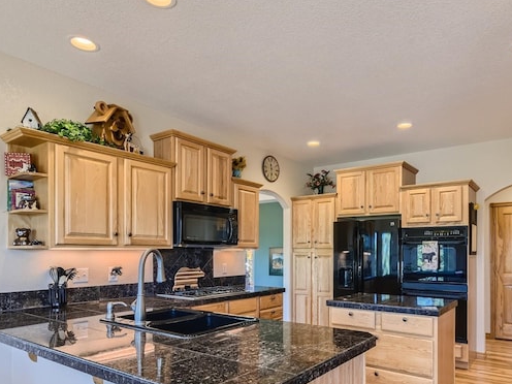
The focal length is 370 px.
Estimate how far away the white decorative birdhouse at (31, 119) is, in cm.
249.4
